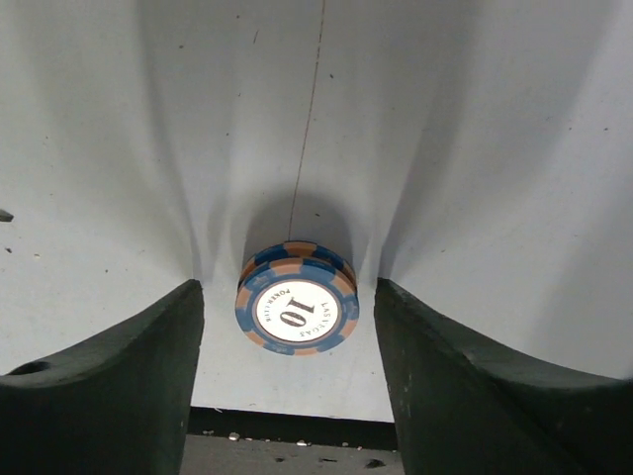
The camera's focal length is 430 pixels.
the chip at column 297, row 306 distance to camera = 135 millimetres
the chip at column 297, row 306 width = 39 millimetres
